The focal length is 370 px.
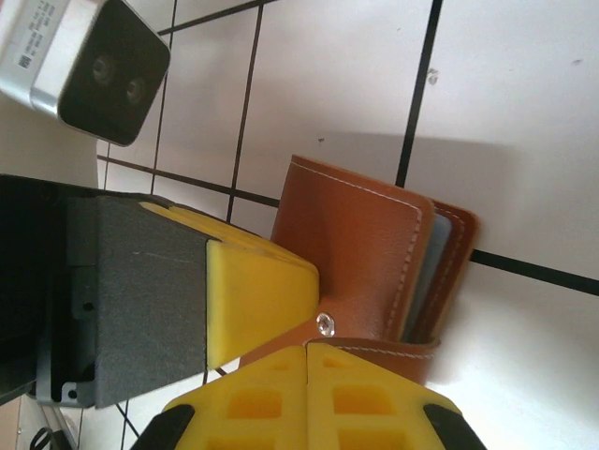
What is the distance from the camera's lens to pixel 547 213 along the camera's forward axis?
0.102 meters

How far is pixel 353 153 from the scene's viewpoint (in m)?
0.148

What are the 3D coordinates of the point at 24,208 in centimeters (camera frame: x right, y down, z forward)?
(-7.4, -0.5, 9.9)

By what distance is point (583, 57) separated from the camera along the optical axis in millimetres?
97

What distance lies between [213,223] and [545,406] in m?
0.117

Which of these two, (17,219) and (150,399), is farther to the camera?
(150,399)

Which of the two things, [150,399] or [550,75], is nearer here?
[550,75]

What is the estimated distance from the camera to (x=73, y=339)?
0.360 ft

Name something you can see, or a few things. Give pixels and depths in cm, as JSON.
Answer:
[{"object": "card holder", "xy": [360, 238], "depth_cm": 11.4}, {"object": "credit card", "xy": [430, 272], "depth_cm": 11.7}]

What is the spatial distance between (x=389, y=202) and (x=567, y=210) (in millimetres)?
47

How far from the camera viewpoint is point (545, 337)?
0.102 m

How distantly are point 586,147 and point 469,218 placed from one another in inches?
1.34

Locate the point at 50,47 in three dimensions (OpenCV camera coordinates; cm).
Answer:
(-7.3, -5.3, 10.8)

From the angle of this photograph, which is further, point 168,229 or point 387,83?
point 387,83

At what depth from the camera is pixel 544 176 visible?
0.103 meters

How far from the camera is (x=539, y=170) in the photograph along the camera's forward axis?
104mm

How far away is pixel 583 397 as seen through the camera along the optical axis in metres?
0.096

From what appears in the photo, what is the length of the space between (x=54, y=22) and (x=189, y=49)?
0.145m
